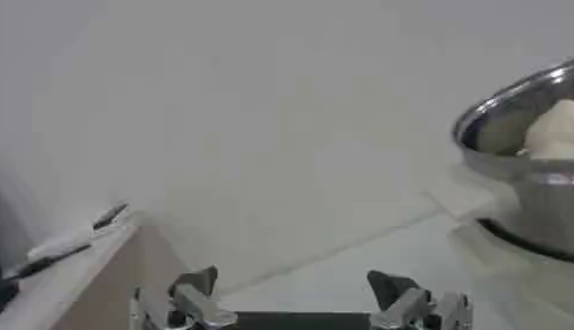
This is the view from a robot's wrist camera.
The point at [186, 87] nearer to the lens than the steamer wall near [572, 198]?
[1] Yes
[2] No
2
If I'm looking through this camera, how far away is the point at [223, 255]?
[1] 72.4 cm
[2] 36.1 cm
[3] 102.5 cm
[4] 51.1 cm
1
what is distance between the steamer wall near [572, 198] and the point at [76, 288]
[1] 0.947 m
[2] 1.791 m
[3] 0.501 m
3
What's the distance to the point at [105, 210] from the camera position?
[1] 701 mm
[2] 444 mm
1
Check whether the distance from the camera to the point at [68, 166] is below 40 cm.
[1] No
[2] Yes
1
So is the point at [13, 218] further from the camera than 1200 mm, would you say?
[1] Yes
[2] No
2
